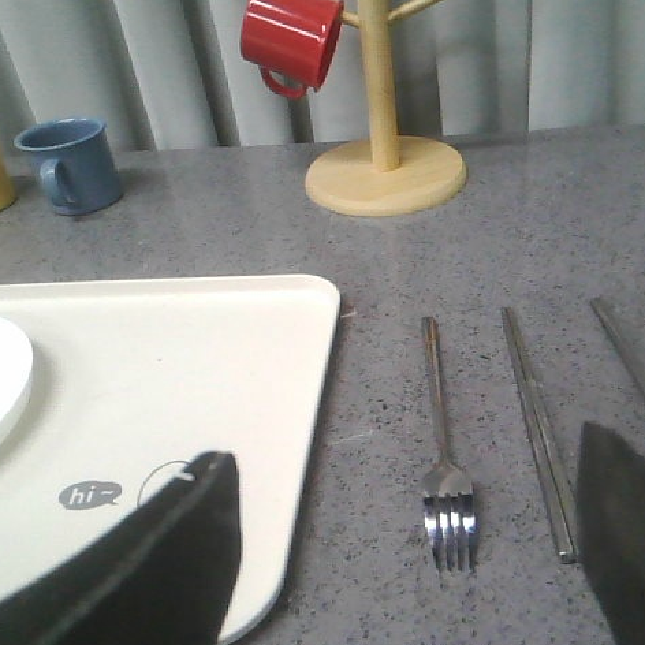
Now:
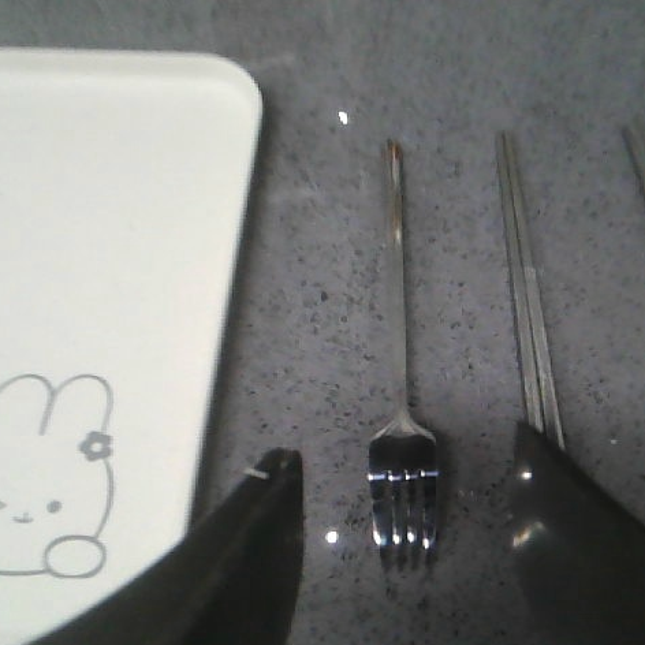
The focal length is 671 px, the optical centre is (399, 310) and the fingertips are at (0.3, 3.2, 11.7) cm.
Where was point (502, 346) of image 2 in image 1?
[516, 430]
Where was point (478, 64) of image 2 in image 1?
[486, 274]
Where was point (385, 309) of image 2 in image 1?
[429, 411]
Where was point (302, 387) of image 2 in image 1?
[371, 460]
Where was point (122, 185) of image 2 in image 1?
[245, 350]
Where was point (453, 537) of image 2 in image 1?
[489, 549]
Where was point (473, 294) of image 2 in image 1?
[492, 400]
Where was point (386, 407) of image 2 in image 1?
[432, 468]
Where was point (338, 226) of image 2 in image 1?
[393, 366]
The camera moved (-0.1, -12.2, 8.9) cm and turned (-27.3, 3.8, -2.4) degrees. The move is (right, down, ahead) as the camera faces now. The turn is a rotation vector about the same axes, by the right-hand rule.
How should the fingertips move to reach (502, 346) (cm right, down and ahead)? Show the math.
In image 1: (516, 430)
Lens distortion: small
Corrected for the turn = (516, 430) rotated by (27.3, -3.8, 2.4) degrees = (474, 107)
Disparity in y = 107 - 346 = -239 px
Pixels from centre = 107 - 310 = -203 px
Depth = (focal length · move down - pixels from centre · move ahead) / disparity = (671 · (-12.2) - (-203) · 8.9) / (-239) = (-8186.2 - (-1806.7)) / (-239) = -6379.5 / (-239) = 26.7 cm
Right of the camera = (x - centre x) · depth / focal length = (502 - 399) · 26.7 / 671 = 4.1 cm
Down from the camera = (y - centre y) · depth / focal length = (346 - 310) · 26.7 / 671 = 1.4 cm
Offset = (right, down, depth) - fingertips = (4.1, 1.4, 26.7) - (0.3, 3.2, 11.7) = (3.8, -1.8, 15.0) cm
Is that point where the fingertips would close? no
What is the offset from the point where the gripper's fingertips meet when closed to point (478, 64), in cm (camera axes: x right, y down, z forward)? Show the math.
In image 1: (486, 274)
Lens distortion: small
Corrected for the turn = (486, 274) rotated by (27.3, -3.8, 2.4) degrees = (459, -78)
Disparity in y = -78 - 64 = -142 px
Pixels from centre = -78 - 310 = -388 px
Depth = (focal length · move down - pixels from centre · move ahead) / disparity = (671 · (-12.2) - (-388) · 8.9) / (-142) = (-8186.2 - (-3453.2)) / (-142) = -4733 / (-142) = 33.3 cm
Right of the camera = (x - centre x) · depth / focal length = (478 - 399) · 33.3 / 671 = 3.9 cm
Down from the camera = (y - centre y) · depth / focal length = (64 - 310) · 33.3 / 671 = -12.2 cm
Offset = (right, down, depth) - fingertips = (3.9, -12.2, 33.3) - (0.3, 3.2, 11.7) = (3.6, -15.4, 21.6) cm
Is that point where the fingertips would close? no
